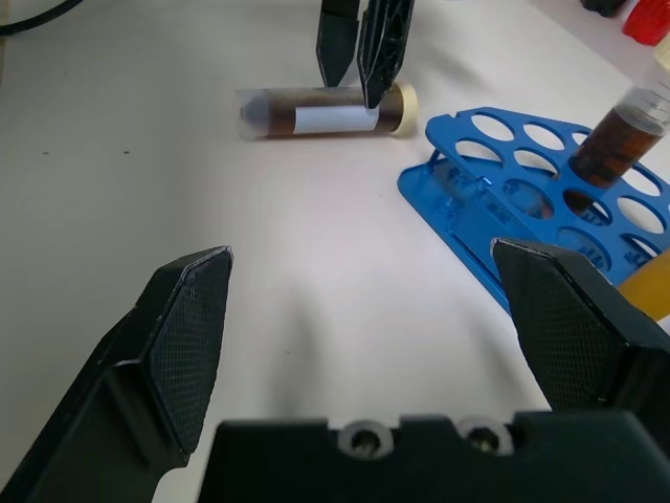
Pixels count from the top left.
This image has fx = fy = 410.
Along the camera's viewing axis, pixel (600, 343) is 6.3cm out.
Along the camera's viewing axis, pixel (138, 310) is 6.7cm out.
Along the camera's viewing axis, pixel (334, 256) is 20.9cm out.
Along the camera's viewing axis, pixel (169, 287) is 7.2cm out.
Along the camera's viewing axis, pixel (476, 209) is 21.1cm out.
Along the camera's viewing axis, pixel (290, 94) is 24.1cm out.
